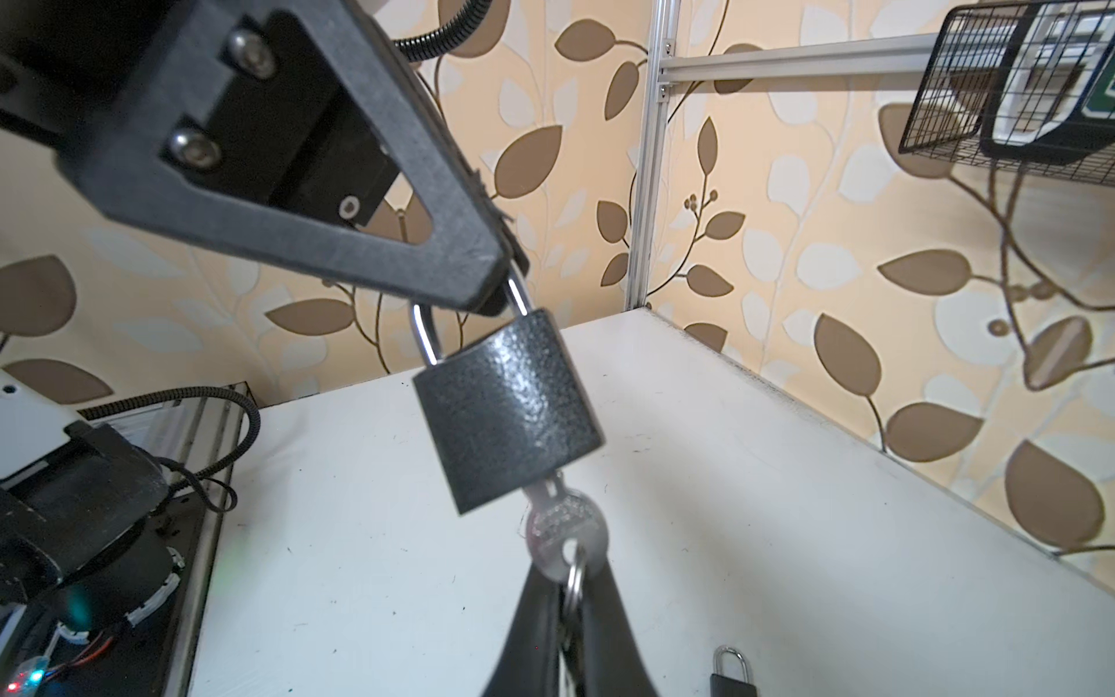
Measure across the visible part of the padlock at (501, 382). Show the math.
True span ≈ 3.0 cm
Edges: (425, 414), (568, 355)
Apparent span = √((568 - 425)² + (414 - 355)²) = 155 px
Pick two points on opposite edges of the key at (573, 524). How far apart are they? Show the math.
True span ≈ 1.7 cm
Edges: (526, 537), (603, 516)
Apparent span = √((603 - 526)² + (537 - 516)²) = 80 px
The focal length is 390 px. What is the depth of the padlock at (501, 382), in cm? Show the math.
Distance from the camera = focal length × true span / apparent span = 390 × 3.0 / 155 = 7.5 cm
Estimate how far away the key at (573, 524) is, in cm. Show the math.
Distance from the camera = focal length × true span / apparent span = 390 × 1.7 / 80 = 8.3 cm
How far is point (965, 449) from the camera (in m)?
0.46
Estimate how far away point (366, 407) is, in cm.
55.1
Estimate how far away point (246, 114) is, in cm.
8.0
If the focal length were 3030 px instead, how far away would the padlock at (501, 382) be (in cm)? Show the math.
Distance from the camera = focal length × true span / apparent span = 3030 × 3.0 / 155 = 58.6 cm
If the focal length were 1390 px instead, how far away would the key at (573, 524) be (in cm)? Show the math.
Distance from the camera = focal length × true span / apparent span = 1390 × 1.7 / 80 = 29.5 cm
